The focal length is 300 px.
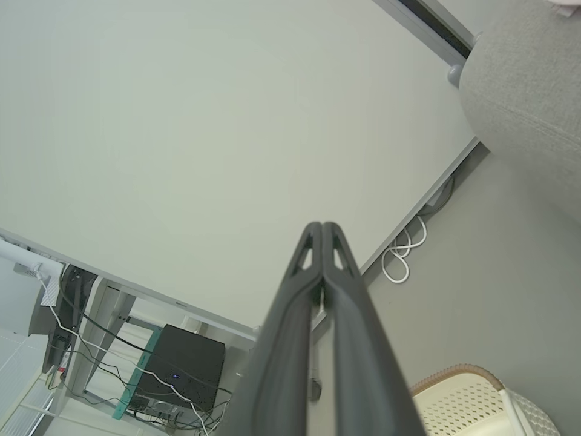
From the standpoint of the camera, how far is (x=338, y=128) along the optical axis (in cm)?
70.5

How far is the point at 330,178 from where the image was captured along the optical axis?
77.2 centimetres

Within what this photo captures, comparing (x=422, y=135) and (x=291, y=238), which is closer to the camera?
(x=422, y=135)

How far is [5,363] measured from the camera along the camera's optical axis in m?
2.326

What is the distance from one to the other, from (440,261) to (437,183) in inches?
8.28

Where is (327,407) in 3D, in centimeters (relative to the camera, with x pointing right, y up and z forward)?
(10.7, -56.5, 87.0)

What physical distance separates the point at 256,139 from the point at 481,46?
49.5cm

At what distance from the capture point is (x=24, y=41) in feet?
2.087

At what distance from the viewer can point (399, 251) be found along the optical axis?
2.979 ft

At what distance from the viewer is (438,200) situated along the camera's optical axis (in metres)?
0.828

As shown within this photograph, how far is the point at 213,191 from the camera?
0.800 metres

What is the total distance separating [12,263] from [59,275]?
26.7 cm

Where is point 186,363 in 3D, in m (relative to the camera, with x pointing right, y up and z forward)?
(-0.711, -0.996, 2.104)

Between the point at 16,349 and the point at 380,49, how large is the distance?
3.282 metres

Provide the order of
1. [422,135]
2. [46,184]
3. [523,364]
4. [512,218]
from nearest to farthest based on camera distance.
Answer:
[523,364], [512,218], [422,135], [46,184]

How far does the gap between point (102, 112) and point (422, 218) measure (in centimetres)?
87.8

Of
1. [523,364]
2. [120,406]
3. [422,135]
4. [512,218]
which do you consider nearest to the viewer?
[523,364]

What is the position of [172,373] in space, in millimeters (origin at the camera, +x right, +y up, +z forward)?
(-733, -969, 1915)

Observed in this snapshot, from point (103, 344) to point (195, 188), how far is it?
1.002 meters

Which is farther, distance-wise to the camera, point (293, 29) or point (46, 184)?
point (46, 184)

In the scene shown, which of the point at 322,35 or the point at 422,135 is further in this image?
the point at 422,135

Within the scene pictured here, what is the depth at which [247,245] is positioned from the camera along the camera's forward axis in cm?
88.7

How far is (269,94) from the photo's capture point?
673 millimetres
